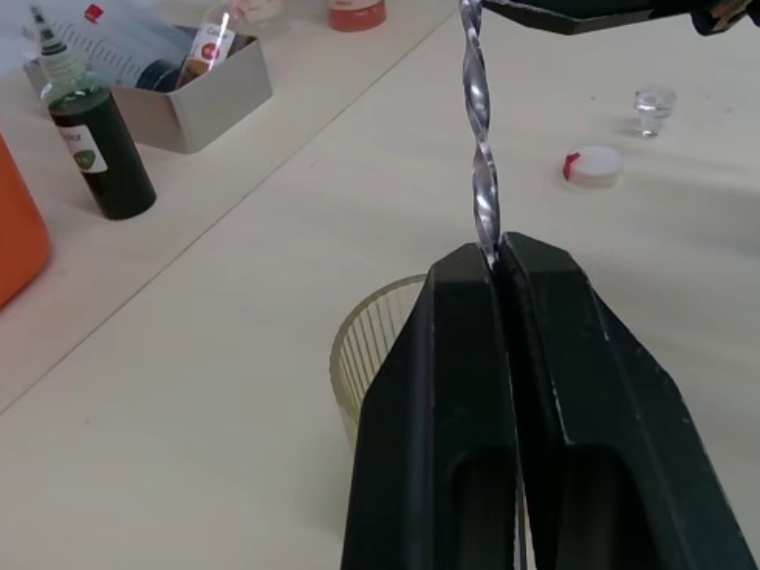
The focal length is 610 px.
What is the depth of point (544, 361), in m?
0.065
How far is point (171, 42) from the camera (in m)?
0.514
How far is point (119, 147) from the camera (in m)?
0.387
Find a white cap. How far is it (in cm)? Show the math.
Position in the image: (590, 164)
Opposite edges: (564, 166), (621, 166)
Span in pixels = 621 - 564 = 57 px
Physical span ~ 3.8 cm
Distance from the camera = focal length * physical span / span in pixels = 610 * 3.8 / 57 = 40.7 cm
